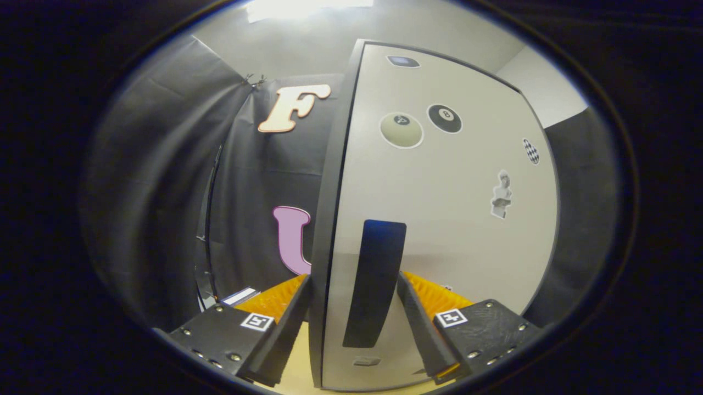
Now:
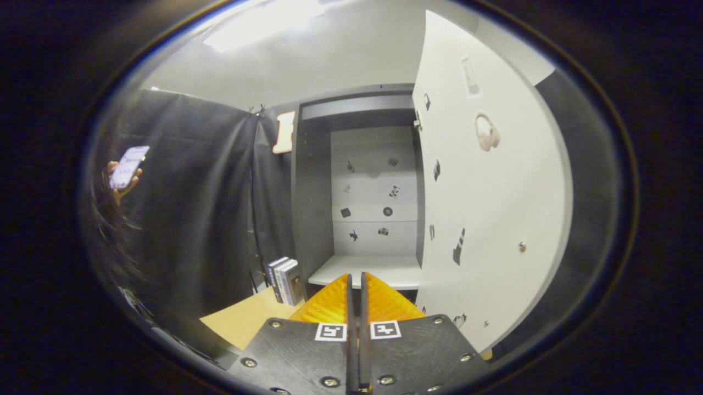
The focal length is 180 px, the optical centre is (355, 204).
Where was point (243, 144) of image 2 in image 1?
[222, 114]
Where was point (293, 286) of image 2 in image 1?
hidden
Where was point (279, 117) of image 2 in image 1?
[280, 90]
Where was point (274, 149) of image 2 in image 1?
[261, 127]
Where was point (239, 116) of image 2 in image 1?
[232, 80]
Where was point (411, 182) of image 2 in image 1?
hidden
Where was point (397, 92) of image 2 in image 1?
hidden
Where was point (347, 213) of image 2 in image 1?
hidden
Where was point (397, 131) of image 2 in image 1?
hidden
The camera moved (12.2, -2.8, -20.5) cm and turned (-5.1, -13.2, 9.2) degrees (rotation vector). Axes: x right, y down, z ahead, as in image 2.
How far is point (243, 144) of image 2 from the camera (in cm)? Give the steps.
Same point in image 1: (222, 114)
Lens distortion: too large to triangulate
Depth ≈ 83.5 cm
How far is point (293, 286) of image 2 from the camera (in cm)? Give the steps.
Same point in image 1: hidden, so can't triangulate
Depth ≈ 69.6 cm
